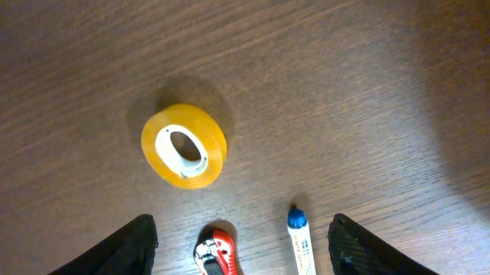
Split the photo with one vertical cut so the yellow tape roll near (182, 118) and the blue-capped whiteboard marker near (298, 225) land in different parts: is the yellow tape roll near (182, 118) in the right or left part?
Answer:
Left
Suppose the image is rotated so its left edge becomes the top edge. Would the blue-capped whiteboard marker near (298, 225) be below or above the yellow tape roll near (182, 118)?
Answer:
Below
